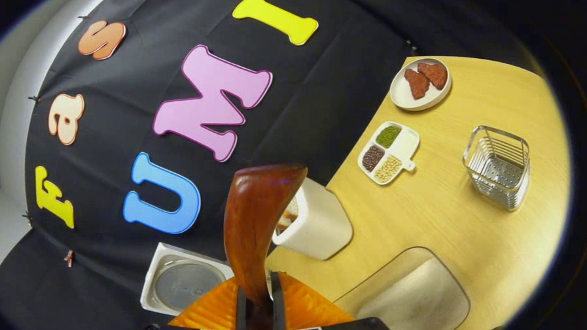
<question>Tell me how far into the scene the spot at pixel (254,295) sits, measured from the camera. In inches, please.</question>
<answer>3.7 inches</answer>
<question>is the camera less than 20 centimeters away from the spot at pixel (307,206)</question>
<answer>no</answer>
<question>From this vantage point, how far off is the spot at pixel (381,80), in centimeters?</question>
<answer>69.8 centimeters</answer>
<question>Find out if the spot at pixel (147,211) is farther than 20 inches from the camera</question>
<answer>yes</answer>
